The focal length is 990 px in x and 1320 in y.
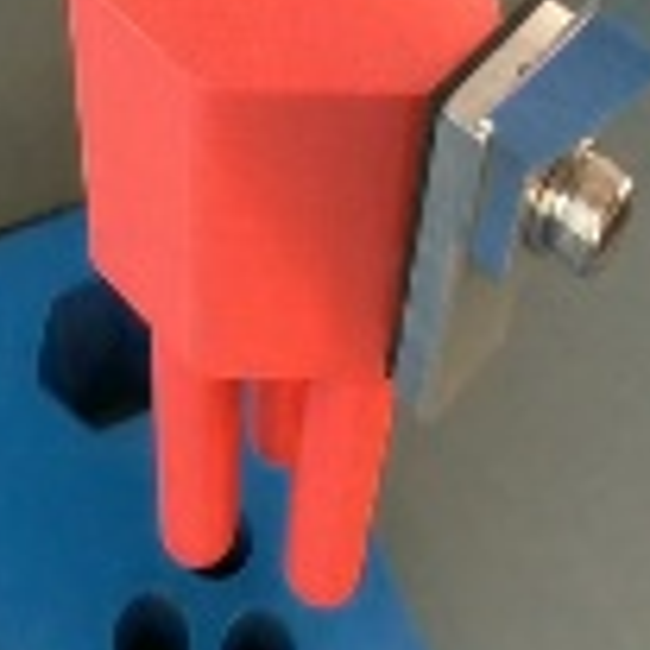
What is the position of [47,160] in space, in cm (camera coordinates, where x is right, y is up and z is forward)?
(-10.0, 4.4, 35.3)

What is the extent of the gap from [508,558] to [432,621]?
31 mm

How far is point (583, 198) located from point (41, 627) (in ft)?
0.545

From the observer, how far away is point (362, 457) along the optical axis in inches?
6.55

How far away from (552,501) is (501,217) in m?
0.222

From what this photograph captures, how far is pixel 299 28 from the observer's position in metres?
0.125

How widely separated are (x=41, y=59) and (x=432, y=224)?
26.0cm

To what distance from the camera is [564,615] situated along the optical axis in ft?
1.009

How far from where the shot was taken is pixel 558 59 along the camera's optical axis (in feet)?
0.360

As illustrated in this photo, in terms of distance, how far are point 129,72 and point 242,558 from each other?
0.149m

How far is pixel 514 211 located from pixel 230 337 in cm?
4.4

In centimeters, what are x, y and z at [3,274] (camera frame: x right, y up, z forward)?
(-9.4, 1.1, 28.5)

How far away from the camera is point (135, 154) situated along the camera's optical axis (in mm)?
133

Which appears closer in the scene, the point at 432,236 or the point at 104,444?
the point at 432,236

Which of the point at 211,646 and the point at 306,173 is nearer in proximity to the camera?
the point at 306,173

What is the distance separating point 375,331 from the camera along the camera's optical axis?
14.1cm

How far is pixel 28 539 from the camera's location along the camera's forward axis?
0.802 feet

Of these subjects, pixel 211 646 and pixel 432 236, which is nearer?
pixel 432 236

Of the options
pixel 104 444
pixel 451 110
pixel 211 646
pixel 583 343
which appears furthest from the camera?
pixel 583 343

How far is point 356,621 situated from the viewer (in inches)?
9.59

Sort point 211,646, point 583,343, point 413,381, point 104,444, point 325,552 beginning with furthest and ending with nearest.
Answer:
1. point 583,343
2. point 104,444
3. point 211,646
4. point 325,552
5. point 413,381

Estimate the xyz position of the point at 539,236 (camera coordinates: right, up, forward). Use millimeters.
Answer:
(25, 8, 121)

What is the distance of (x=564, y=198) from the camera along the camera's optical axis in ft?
0.389
